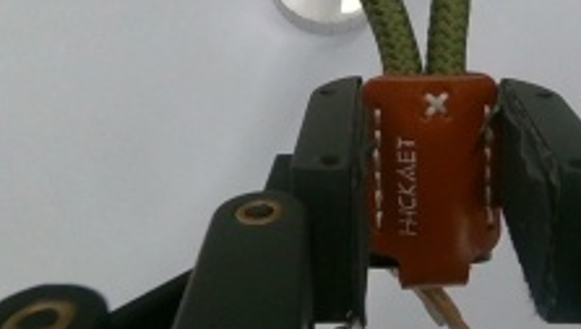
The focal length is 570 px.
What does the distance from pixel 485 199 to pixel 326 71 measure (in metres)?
0.203

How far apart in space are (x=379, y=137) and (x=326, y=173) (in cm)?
2.3

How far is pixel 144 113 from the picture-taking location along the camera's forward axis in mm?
293

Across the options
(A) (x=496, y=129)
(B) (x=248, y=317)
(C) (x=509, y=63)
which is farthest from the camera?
(C) (x=509, y=63)

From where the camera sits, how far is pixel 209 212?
285 millimetres

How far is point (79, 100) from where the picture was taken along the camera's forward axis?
0.968 ft

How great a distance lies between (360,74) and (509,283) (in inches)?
5.16

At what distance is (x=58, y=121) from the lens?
0.965 feet

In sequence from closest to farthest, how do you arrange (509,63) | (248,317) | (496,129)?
1. (248,317)
2. (496,129)
3. (509,63)

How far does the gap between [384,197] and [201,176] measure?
0.651 feet

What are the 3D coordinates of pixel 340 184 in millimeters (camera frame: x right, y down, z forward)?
(7, 3, 76)

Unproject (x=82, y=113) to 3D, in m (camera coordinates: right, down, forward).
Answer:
(-0.098, -0.025, 0.294)

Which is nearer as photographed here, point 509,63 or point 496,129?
point 496,129

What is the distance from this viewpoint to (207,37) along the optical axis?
29.7 centimetres

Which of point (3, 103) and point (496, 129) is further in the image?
point (3, 103)

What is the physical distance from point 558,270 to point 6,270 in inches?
10.59

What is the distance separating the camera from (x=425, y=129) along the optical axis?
3.69 inches

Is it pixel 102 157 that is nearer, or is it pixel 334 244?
pixel 334 244

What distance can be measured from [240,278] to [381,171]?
0.132 ft

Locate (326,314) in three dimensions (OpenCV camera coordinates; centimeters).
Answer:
(0.5, 2.1, 8.1)

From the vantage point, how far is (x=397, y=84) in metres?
0.095

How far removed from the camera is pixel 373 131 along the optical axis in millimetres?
97

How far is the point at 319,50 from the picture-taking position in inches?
11.55
